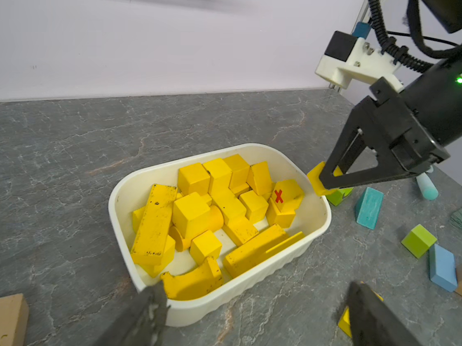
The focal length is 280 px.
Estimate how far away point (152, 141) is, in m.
0.474
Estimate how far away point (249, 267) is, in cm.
31.8
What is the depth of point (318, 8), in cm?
74.5
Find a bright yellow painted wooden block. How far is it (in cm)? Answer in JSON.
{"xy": [193, 175], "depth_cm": 34.6}
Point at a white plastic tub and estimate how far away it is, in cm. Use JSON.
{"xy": [129, 194], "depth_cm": 31.6}
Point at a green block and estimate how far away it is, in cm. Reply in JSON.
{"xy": [418, 240], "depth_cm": 40.9}
